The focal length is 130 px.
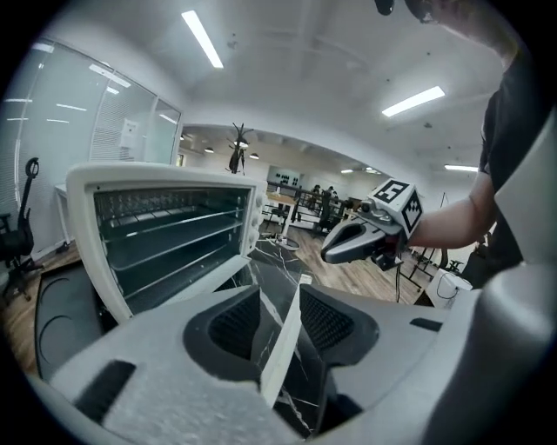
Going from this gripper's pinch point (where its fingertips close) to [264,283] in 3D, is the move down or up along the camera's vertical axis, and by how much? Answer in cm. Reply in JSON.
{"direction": "down", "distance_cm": 12.8}

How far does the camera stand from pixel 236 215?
374 mm

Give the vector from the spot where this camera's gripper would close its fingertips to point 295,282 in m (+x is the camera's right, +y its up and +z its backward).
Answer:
(0.049, -0.142, -0.275)

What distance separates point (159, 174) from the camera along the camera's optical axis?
4.72 inches

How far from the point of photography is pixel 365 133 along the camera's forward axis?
2.677 m

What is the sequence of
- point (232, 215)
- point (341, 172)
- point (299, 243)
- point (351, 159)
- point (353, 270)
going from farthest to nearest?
point (341, 172), point (351, 159), point (299, 243), point (353, 270), point (232, 215)

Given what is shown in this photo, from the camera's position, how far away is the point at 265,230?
2599mm

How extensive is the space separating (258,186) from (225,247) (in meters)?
0.225

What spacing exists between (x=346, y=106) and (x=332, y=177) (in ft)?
7.927

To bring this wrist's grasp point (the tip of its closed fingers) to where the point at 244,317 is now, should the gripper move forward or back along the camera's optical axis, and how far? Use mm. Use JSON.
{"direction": "back", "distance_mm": 37}

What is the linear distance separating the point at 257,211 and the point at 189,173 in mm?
247

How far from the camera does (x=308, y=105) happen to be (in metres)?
2.491

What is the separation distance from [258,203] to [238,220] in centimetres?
7.6

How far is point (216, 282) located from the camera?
0.278 m

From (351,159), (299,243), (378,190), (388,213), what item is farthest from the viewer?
(351,159)

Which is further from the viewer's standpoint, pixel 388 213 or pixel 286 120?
pixel 286 120

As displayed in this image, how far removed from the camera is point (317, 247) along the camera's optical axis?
2552 mm

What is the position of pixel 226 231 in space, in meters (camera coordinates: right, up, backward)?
(-0.160, -0.035, -0.399)

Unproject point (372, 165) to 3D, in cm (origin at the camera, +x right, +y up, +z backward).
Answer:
(257.0, 150.1, -295.5)

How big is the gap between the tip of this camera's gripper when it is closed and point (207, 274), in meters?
0.266

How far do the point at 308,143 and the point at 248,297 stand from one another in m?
3.487

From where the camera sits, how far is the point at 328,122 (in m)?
2.623

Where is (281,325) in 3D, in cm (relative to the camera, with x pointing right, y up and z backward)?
(0.9, -22.7, -23.8)

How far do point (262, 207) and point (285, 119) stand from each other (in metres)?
3.195

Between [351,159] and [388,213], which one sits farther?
[351,159]

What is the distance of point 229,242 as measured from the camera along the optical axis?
16.08 inches

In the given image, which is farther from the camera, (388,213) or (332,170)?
(332,170)
